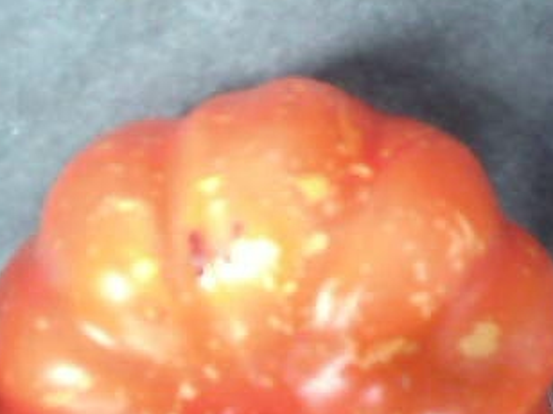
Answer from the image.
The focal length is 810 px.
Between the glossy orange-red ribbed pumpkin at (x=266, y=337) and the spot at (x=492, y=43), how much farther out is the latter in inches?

roughly 1.8 inches

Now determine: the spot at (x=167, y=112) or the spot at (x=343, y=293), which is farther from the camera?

the spot at (x=167, y=112)

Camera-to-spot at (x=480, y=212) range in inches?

roughly 3.8 inches

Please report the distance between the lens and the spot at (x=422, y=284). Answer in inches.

roughly 3.6 inches

